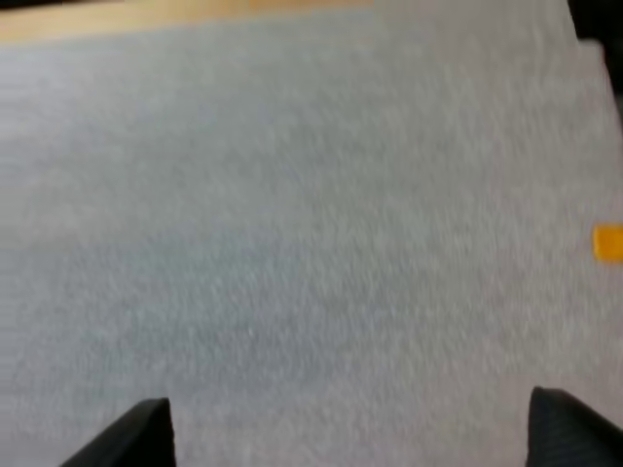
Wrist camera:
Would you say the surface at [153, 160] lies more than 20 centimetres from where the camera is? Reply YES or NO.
YES
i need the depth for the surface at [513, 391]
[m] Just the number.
0.343
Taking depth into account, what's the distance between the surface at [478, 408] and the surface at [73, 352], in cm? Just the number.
26.2
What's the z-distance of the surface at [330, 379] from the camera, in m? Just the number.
0.364
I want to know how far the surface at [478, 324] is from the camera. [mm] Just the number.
362
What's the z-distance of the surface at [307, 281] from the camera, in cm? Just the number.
39.1
